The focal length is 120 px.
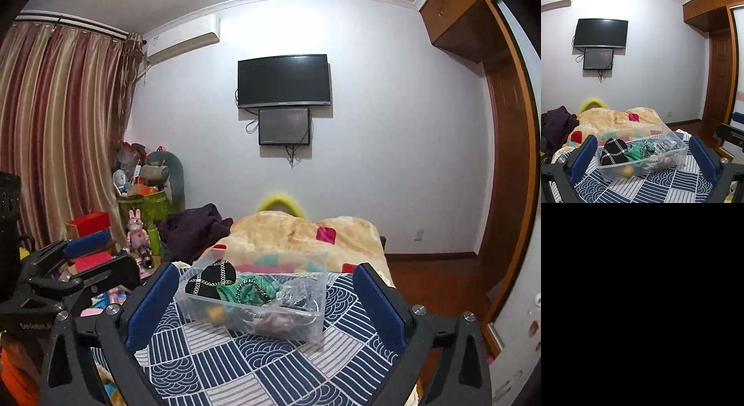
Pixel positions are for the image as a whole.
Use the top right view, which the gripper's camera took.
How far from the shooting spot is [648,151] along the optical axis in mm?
318

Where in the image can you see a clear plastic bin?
(641, 158)

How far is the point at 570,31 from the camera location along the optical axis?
3.876 ft

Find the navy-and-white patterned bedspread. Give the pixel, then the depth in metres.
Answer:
[643,198], 0.208 metres

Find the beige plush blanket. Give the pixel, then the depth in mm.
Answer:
(620, 119), 855 mm

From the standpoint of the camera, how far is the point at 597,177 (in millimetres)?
262

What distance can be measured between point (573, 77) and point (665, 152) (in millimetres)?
1550

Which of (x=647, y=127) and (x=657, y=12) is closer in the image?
(x=647, y=127)

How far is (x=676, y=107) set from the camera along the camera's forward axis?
6.920 feet

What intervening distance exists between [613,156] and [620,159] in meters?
0.022

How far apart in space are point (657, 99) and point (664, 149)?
1633 mm

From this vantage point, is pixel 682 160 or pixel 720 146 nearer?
pixel 682 160

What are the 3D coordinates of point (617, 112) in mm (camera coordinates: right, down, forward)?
(-199, 91, 927)

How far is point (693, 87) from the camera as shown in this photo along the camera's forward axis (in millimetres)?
2159

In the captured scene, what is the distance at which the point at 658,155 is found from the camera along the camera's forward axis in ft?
0.898

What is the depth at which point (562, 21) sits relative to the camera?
1073 mm

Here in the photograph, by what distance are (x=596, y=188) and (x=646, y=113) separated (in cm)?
80.0

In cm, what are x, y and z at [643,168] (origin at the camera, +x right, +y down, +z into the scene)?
(0.3, 17.8, 27.3)

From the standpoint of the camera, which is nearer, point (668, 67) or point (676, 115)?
point (668, 67)

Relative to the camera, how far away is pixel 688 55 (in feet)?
6.406
